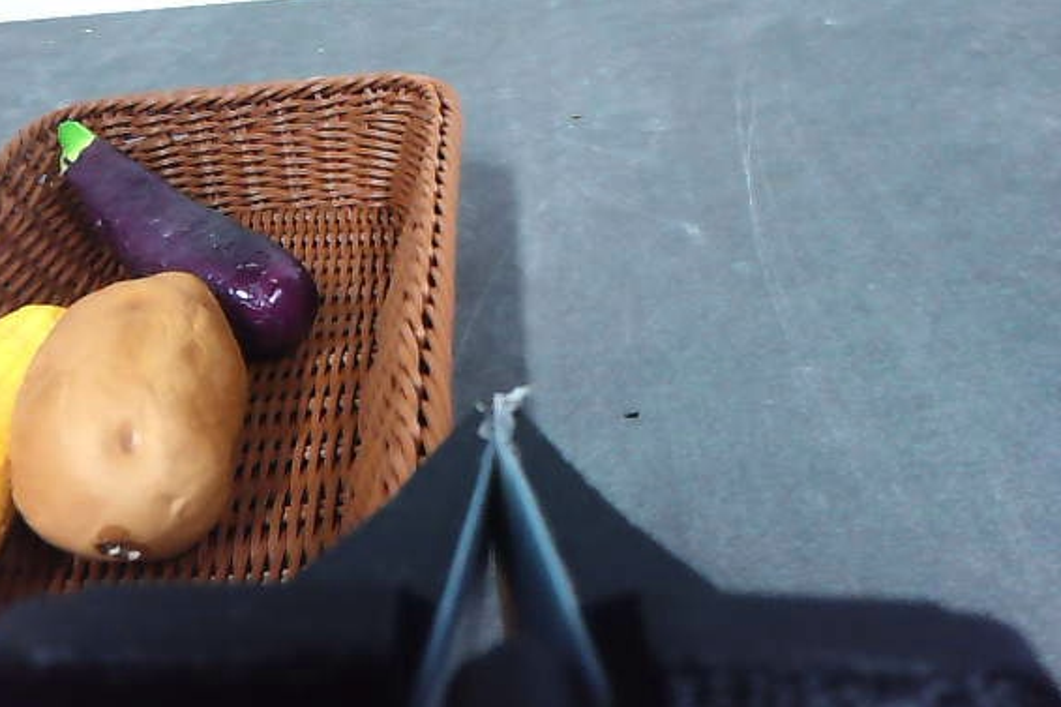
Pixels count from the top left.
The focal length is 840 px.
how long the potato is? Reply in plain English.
It's 3 in long.
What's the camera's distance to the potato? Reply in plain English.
It's 9 in away.
